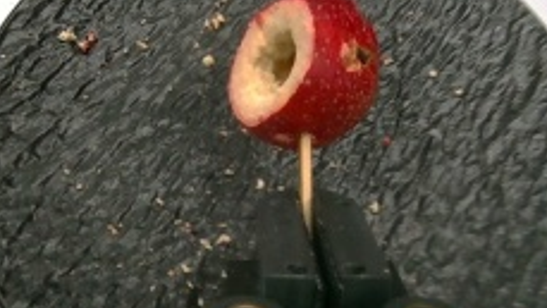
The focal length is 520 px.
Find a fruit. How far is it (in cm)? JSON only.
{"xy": [304, 60], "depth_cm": 8.8}
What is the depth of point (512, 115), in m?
0.184
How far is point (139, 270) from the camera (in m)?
0.153
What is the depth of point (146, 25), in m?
0.192
